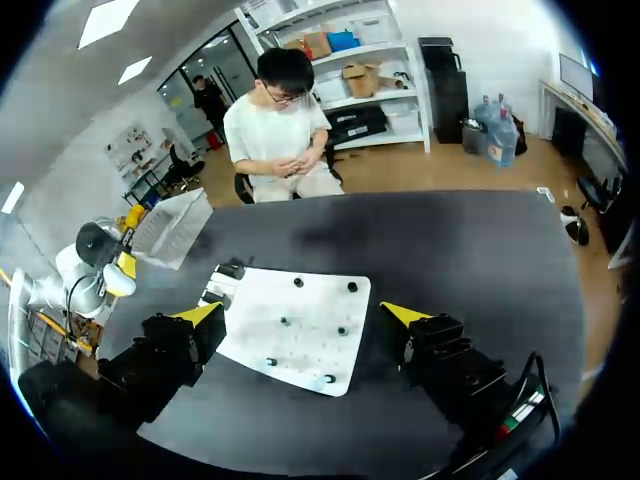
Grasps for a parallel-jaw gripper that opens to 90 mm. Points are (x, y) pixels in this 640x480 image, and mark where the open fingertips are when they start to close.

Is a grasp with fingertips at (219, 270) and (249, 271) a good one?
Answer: Yes

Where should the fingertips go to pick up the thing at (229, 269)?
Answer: [[227, 284], [235, 264]]

